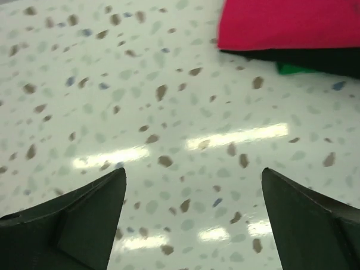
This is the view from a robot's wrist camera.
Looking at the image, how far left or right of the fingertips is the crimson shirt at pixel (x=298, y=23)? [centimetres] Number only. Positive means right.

+11.5

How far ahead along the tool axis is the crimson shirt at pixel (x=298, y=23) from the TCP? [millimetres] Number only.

188

